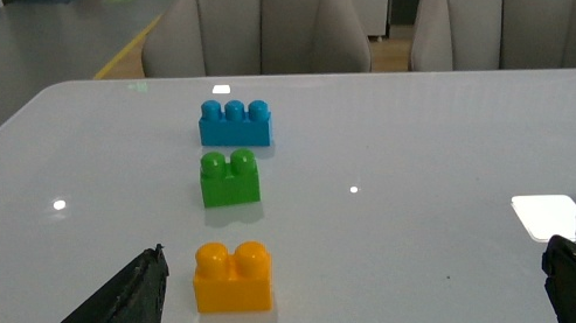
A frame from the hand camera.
Left or right: which way must the jaws travel to line up with the yellow block?

Left.

Distance from the jaw tips to the yellow block along the approach axis?

Around 19.6 cm.

